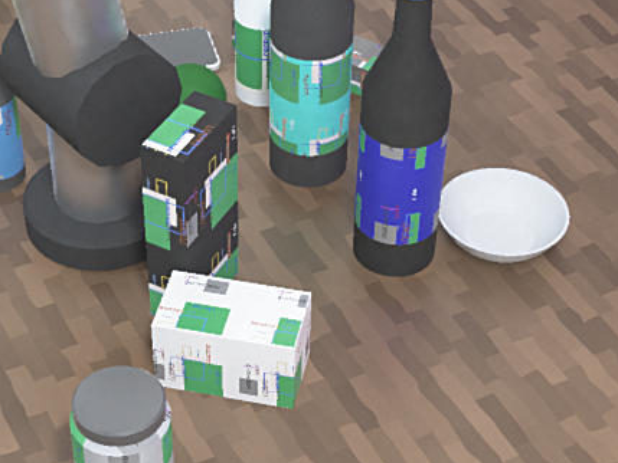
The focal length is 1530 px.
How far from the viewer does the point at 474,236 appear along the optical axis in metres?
1.420

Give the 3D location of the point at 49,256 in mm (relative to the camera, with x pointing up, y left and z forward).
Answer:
(-23, 234, 1381)

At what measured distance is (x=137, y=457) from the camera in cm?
108.7

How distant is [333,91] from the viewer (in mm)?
1401

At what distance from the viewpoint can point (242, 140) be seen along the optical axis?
1523mm

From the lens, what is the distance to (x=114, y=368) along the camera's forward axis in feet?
3.659

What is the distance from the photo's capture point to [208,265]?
131.3 centimetres

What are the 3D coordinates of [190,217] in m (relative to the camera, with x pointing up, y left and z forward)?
(0.011, 0.096, 1.246)

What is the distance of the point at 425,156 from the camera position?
1.292m

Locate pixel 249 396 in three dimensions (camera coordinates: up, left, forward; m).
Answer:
(-0.136, 0.049, 1.263)

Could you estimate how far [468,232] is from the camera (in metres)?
1.424

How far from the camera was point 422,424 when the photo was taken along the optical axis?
1.255 metres
